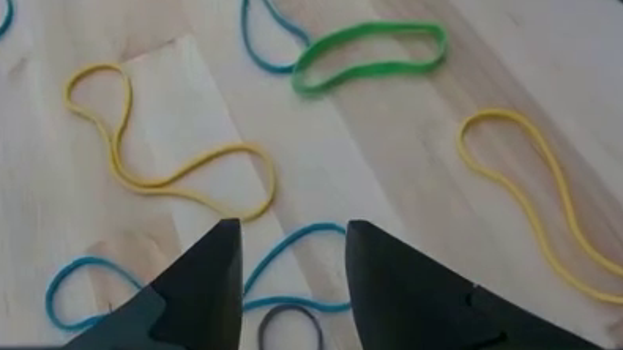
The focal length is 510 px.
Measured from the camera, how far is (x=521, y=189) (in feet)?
0.717

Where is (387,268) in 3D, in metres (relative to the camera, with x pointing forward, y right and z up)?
(0.084, 0.012, -0.015)

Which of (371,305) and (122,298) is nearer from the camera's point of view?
(371,305)

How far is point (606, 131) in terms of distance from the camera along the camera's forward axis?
225mm

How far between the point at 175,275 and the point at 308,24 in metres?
0.208

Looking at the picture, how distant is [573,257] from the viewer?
207mm

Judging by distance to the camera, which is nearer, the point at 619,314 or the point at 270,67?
the point at 619,314

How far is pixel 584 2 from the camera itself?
25.1 centimetres

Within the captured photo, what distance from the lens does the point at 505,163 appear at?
224 mm

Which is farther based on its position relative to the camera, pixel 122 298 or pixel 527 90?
pixel 527 90

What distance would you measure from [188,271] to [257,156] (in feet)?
0.520

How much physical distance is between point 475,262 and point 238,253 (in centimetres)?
14.2

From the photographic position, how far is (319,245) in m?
0.217

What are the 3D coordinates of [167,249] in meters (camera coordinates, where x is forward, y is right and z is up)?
(0.221, -0.064, -0.033)

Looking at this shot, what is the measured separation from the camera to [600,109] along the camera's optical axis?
0.229 meters

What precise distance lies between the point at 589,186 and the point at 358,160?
0.298ft

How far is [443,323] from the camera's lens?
6.8cm
